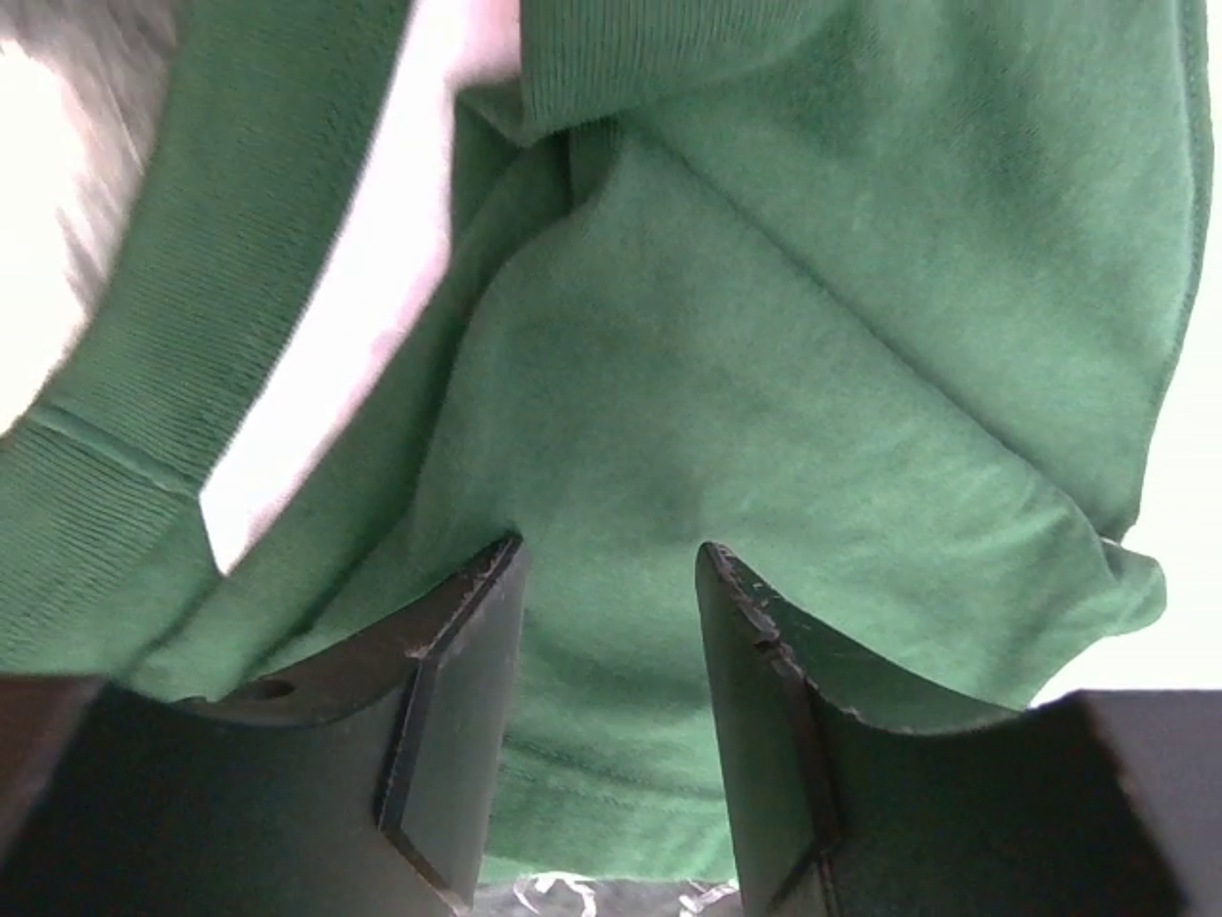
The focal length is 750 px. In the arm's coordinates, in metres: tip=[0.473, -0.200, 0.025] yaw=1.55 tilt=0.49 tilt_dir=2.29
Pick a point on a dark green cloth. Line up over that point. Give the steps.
Dark green cloth: pixel (821, 285)
Where the gripper would land: (604, 562)
Gap right in the picture: about 0.047 m
Gap up in the picture: about 0.050 m
Picture right, in the arm's axes = (cos(yaw), sin(yaw)) = (cos(1.55), sin(1.55)) = (0.021, 1.000)
Picture up, in the arm's axes = (-sin(yaw), cos(yaw)) = (-1.000, 0.021)
Move = gap right * picture right + gap up * picture up = 0.047 * (0.021, 1.000) + 0.050 * (-1.000, 0.021) = (-0.049, 0.048) m
Goal = tip + move = (0.473, -0.200) + (-0.049, 0.048) = (0.424, -0.152) m
Distance to move = sqrt((-0.049)^2 + 0.048^2) = 0.069 m
Lined up to begin with (within 0.02 m)? 0.069 >= 0.02, so no
